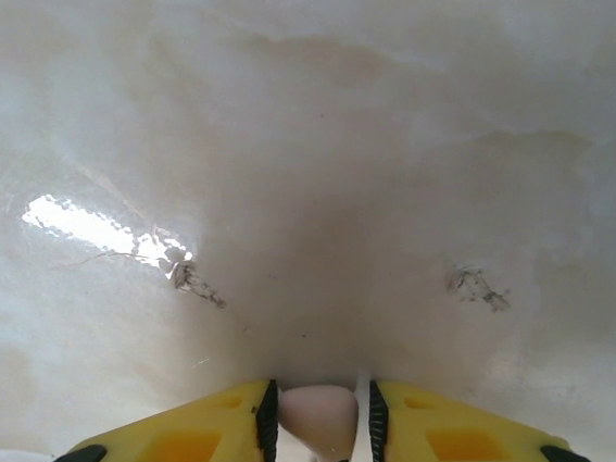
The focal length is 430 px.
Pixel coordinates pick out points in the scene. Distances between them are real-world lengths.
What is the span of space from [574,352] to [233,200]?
7.5 centimetres

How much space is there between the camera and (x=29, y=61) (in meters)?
0.069

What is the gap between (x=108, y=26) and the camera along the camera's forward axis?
0.220 feet

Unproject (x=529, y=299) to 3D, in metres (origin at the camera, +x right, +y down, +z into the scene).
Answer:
(0.043, 0.013, 0.081)

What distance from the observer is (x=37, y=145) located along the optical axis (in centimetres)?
7.4

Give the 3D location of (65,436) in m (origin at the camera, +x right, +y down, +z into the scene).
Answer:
(-0.056, 0.048, 0.099)

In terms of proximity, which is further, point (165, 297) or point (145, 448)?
point (165, 297)

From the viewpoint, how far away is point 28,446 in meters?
0.100

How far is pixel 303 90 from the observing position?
0.069 meters

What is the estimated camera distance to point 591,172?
2.80 inches

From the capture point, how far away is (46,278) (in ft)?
0.275

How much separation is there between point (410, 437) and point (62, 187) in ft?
0.238

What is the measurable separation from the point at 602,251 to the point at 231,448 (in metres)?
0.073

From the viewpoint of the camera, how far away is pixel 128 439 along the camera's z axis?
2.58 inches

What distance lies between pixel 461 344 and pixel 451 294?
0.039ft

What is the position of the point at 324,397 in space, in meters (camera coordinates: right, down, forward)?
(0.003, 0.034, 0.087)

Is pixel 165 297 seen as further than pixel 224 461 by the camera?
Yes

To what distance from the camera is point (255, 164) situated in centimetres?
7.4

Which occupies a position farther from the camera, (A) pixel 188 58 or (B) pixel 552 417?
(B) pixel 552 417

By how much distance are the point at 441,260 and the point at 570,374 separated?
0.131ft
